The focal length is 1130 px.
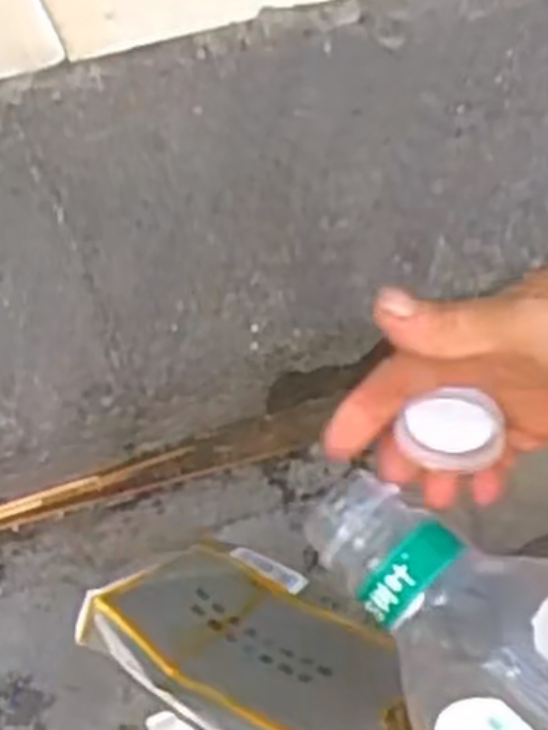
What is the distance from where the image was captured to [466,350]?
0.412 metres

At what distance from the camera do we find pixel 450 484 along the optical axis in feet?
1.562

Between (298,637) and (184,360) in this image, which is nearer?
(298,637)

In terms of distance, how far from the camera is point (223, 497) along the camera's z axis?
0.932 metres

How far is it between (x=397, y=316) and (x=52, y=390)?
0.524 meters

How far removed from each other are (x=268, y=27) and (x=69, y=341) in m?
0.380

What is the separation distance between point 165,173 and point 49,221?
0.364 feet

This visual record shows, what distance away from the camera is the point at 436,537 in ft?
1.394

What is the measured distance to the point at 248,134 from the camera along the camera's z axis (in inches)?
39.85

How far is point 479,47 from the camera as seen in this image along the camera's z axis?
1104 mm

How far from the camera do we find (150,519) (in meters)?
0.907

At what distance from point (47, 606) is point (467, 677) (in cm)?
51.6

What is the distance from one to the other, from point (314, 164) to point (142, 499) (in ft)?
1.056

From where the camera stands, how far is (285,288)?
962 millimetres

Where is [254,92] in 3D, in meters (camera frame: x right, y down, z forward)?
(-0.020, -0.242, 1.043)

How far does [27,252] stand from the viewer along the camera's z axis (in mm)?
926

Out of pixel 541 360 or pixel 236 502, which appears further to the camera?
pixel 236 502

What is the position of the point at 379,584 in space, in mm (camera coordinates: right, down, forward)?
(39, 82, 421)

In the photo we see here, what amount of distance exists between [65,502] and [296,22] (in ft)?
1.649

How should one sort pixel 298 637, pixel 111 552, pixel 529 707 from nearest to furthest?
1. pixel 529 707
2. pixel 298 637
3. pixel 111 552

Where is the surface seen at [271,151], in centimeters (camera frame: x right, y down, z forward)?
(-0.4, -18.3, 100.7)

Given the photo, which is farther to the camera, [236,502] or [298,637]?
[236,502]

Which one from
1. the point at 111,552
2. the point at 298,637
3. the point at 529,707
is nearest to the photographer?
the point at 529,707
